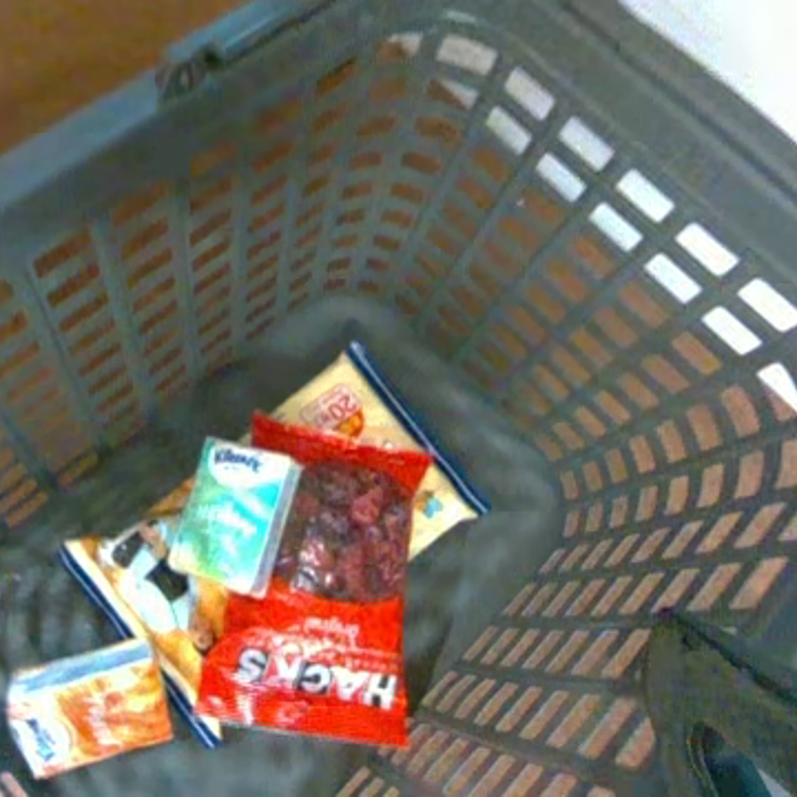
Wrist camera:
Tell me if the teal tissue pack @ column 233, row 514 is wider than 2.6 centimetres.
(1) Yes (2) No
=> (1) Yes
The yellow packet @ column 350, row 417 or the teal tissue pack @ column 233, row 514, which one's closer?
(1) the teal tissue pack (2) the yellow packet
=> (1) the teal tissue pack
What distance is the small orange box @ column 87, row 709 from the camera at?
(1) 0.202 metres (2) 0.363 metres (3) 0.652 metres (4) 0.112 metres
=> (2) 0.363 metres
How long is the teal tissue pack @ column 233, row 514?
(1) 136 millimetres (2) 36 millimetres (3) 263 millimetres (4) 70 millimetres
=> (4) 70 millimetres
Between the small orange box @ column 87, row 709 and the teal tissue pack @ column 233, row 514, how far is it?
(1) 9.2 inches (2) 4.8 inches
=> (2) 4.8 inches
